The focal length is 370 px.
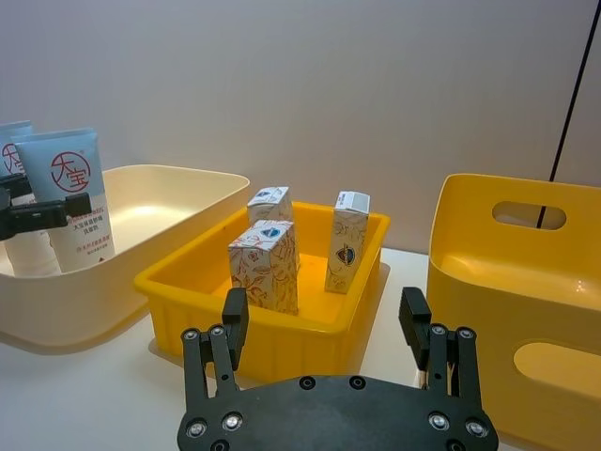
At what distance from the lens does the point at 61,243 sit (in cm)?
36.8

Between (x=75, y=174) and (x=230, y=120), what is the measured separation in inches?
9.89

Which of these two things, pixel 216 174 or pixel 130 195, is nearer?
pixel 216 174

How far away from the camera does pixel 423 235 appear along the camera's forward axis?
0.51 metres

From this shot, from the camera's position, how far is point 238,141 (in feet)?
1.83

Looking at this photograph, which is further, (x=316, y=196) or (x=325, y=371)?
(x=316, y=196)

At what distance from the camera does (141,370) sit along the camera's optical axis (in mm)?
303

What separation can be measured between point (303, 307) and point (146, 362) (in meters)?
0.16

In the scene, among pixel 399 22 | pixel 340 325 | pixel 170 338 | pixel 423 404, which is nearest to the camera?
pixel 423 404

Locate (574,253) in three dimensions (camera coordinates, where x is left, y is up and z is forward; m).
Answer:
(-0.328, -0.033, 0.440)

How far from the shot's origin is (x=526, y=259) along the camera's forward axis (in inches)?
18.27

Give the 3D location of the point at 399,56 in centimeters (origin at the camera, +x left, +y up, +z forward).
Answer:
(-11.7, 20.3, 44.2)

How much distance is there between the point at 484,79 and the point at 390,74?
0.11 m

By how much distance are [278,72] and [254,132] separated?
92 mm

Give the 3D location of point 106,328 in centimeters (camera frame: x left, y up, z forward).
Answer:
(17.9, -9.4, 33.6)

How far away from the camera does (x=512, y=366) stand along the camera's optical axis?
0.738 ft

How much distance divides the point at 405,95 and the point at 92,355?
1.430 feet

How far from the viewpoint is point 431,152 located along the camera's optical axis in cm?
46.8

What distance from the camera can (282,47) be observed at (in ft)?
1.59

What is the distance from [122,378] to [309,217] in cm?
27.4

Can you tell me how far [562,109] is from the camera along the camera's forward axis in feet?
1.33

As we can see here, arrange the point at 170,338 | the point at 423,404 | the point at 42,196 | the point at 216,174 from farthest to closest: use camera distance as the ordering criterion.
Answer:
the point at 216,174, the point at 42,196, the point at 170,338, the point at 423,404

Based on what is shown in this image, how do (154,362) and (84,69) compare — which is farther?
(84,69)
